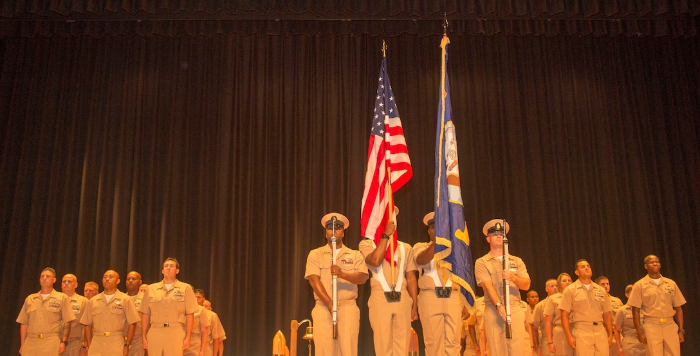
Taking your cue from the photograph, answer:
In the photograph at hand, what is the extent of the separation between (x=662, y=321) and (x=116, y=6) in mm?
8942

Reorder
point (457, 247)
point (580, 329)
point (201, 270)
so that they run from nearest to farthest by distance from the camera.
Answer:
point (457, 247) → point (580, 329) → point (201, 270)

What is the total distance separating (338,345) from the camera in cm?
570

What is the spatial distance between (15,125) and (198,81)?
3219 mm

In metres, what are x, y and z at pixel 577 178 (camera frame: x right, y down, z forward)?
(3.84, 0.01, 10.16)

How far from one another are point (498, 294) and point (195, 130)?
627cm

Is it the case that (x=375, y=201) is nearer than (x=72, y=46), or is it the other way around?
(x=375, y=201)

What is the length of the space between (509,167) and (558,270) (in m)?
1.85

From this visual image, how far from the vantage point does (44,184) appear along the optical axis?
10055 mm

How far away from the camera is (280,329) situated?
29.8 ft

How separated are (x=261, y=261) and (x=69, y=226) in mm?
3245

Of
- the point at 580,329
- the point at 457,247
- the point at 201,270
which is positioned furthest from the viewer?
the point at 201,270

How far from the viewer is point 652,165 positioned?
33.9 feet

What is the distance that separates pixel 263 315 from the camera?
919cm

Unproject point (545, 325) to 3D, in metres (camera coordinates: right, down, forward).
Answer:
(2.39, 1.80, 7.34)

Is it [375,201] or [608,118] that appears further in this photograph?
[608,118]

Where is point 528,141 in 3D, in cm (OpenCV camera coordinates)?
(305, -63, 1030)

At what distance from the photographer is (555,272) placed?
9672mm

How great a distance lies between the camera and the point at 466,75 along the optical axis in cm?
1058

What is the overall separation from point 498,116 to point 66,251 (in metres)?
7.50

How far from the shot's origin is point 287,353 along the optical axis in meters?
7.76

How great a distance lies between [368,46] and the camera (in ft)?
35.0

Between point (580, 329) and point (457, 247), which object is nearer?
point (457, 247)
